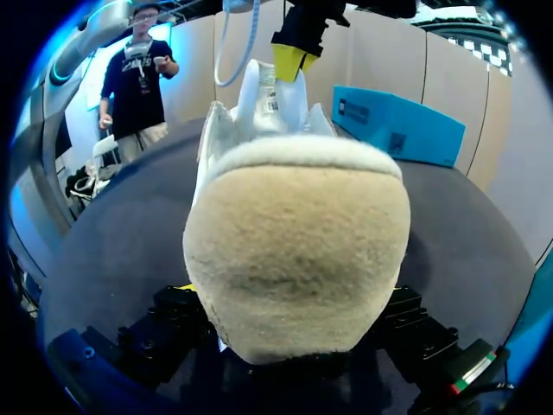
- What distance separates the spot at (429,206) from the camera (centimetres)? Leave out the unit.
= 21.4
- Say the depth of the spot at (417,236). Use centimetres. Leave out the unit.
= 17.0
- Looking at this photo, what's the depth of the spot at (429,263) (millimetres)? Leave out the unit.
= 141
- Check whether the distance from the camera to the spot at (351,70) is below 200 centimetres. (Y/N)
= Y
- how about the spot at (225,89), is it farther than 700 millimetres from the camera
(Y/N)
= Y
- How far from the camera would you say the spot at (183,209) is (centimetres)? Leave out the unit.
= 20.0
